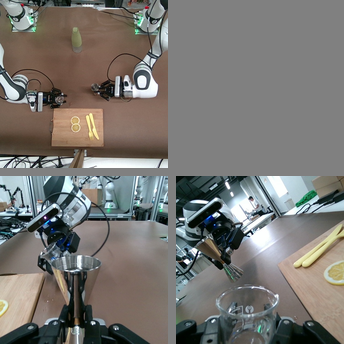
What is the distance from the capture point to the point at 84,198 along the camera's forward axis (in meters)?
0.417

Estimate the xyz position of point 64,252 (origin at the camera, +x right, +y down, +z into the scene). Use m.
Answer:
(-0.055, -0.021, 0.380)

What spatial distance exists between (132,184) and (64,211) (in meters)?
1.937

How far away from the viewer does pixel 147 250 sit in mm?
656

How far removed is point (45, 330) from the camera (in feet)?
0.352

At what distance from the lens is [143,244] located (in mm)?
737

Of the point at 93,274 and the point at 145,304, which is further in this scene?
the point at 145,304

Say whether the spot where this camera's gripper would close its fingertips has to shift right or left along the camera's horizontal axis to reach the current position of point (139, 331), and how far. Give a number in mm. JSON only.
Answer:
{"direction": "right", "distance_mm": 120}

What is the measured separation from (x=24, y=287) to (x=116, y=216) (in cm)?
189.8

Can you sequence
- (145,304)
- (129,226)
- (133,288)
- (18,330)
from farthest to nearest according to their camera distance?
(129,226) → (133,288) → (145,304) → (18,330)

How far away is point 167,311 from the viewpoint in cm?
31.3

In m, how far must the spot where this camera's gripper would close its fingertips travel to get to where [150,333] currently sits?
0.190

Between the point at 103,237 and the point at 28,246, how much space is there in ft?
1.475

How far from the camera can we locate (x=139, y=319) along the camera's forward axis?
0.958ft

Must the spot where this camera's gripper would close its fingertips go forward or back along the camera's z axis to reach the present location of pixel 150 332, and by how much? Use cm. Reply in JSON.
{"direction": "forward", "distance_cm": 10.0}

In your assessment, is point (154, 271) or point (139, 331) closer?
point (139, 331)

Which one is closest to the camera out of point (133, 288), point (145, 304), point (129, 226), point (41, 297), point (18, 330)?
point (18, 330)

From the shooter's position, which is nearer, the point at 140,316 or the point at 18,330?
the point at 18,330

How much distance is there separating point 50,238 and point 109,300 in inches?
8.87

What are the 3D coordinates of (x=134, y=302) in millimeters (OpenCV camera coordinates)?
(129, 107, 341)

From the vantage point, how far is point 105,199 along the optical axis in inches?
101.75

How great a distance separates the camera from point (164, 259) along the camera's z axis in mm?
565

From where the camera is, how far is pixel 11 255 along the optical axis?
0.606 m

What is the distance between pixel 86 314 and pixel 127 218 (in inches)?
85.21

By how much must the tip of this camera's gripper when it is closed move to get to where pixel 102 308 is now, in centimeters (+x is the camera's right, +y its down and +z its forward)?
(5.2, 5.2, 16.1)

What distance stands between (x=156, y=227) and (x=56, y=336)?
1.246 metres

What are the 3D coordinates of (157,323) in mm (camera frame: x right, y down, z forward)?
(156, 136, 283)
